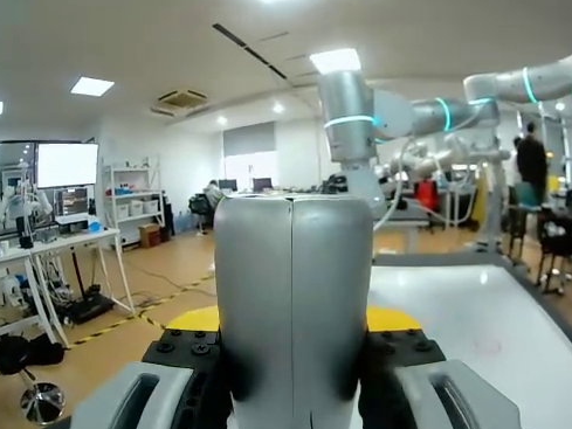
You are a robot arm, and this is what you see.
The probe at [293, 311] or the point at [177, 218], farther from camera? The point at [177, 218], I'd say.
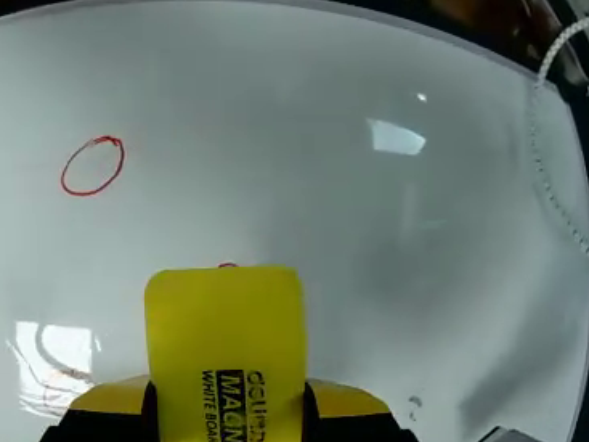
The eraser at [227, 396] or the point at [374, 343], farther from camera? The point at [374, 343], I'd say.
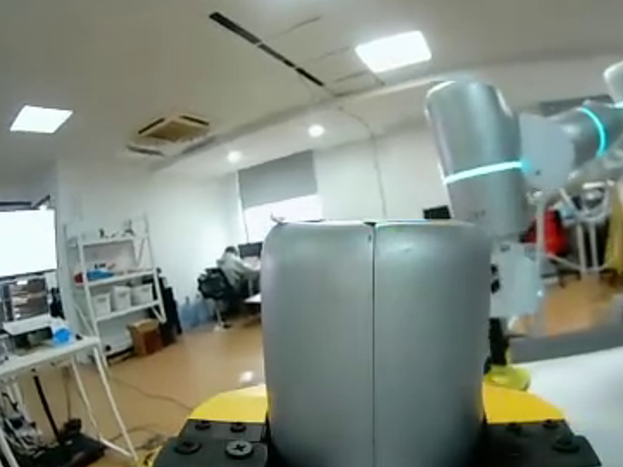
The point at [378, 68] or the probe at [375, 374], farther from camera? The point at [378, 68], I'd say.
